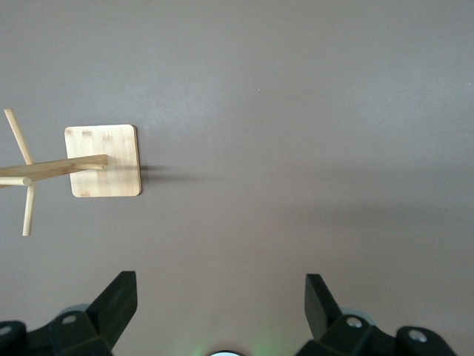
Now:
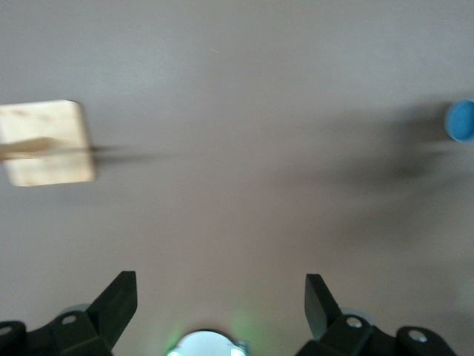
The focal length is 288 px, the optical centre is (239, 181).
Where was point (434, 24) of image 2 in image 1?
[453, 75]
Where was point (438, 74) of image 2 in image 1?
[459, 119]
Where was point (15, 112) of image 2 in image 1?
[81, 131]
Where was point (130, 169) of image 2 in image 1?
[173, 188]
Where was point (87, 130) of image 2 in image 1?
[139, 150]
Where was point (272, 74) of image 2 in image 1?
[306, 111]
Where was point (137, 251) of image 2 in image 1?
[169, 265]
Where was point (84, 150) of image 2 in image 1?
[135, 168]
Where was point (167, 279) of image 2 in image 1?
[194, 295]
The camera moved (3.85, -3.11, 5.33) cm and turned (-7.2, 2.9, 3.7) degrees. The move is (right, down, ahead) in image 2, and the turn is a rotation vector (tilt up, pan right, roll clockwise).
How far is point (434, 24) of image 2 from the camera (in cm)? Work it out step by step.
Match in image 1: (453, 75)
Lens distortion: small
Corrected for the turn = (453, 75) rotated by (7.2, -2.9, -3.7) degrees = (434, 23)
Disparity in y = 23 - 24 = -1 px, too small to triangulate
Depth ≈ 52.0 cm
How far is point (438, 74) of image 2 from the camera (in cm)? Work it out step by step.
Match in image 1: (459, 119)
Lens distortion: small
Corrected for the turn = (459, 119) rotated by (7.2, -2.9, -3.7) degrees = (439, 69)
Disparity in y = 69 - 74 = -5 px, too small to triangulate
Depth ≈ 54.5 cm
